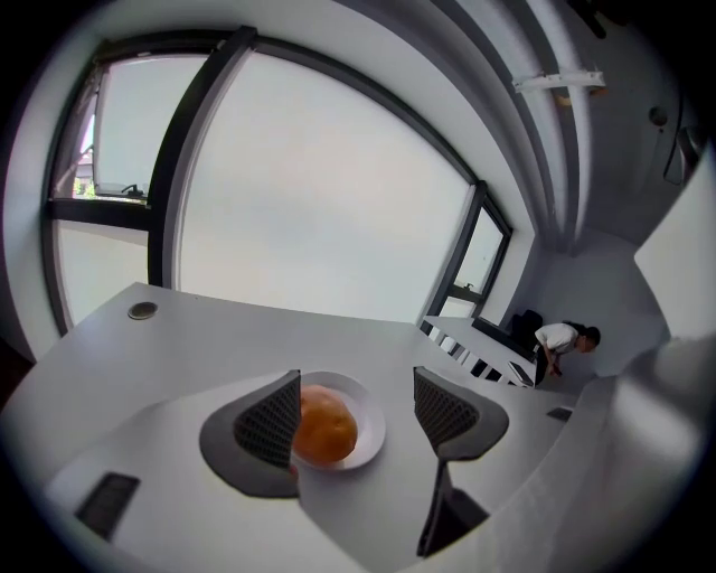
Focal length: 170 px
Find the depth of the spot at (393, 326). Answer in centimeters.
About 62.9 centimeters from the camera.
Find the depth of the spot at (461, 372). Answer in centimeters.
About 45.6 centimeters from the camera.
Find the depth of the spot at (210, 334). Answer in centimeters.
About 28.5 centimeters from the camera.
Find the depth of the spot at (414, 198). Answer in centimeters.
About 89.4 centimeters from the camera.
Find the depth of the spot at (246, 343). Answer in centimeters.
About 31.3 centimeters from the camera.
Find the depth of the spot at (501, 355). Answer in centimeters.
About 67.6 centimeters from the camera.
